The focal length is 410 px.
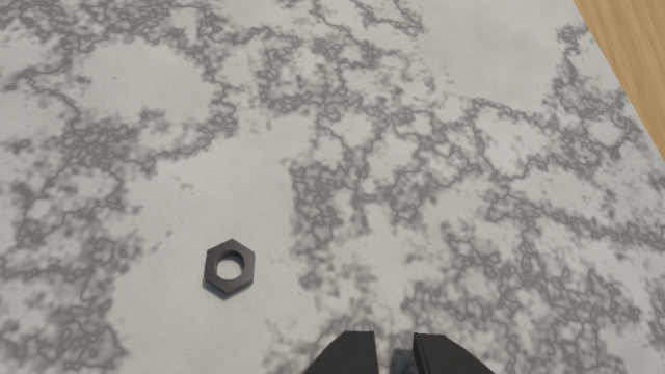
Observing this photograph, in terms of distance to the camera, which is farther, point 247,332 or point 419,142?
point 419,142

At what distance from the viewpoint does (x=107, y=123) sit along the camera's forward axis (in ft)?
0.54

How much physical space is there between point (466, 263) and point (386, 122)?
68 mm

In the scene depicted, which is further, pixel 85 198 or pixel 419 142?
pixel 419 142

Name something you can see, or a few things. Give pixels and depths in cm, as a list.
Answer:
- nut (225, 252): 14.5 cm

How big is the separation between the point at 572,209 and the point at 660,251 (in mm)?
40

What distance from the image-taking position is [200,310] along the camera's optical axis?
0.14 metres

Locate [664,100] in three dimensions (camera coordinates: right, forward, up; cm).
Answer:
(16.9, 21.0, 4.4)

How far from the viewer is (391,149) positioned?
6.96 inches

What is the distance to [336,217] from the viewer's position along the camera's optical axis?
0.16m

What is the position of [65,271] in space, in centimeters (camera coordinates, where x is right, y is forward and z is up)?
(-9.1, 14.0, -2.9)

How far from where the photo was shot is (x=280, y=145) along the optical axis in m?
0.17

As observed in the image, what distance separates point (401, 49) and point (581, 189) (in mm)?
103

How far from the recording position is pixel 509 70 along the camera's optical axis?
0.20 m

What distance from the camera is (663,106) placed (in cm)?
20.9

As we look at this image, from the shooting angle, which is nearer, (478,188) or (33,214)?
(33,214)

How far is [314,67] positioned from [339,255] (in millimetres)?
87

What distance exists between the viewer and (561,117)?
0.20m
